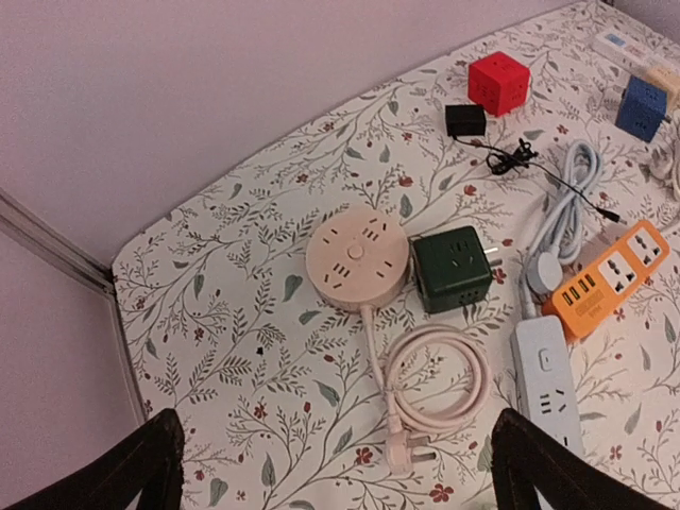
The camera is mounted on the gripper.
**Question:** Roughly where is the grey power strip relative to the camera, in centimetres? Use x forward, y left, z up for the axes and give x, y, z.
**Answer:** [24.1, -16.9, -11.9]

**Question:** Describe the dark green cube adapter's position with the gripper's fingertips as the reference point: three values x, y, z in centimetres, camera axes x forward, y left, z up.
**Answer:** [19.2, -9.4, 3.7]

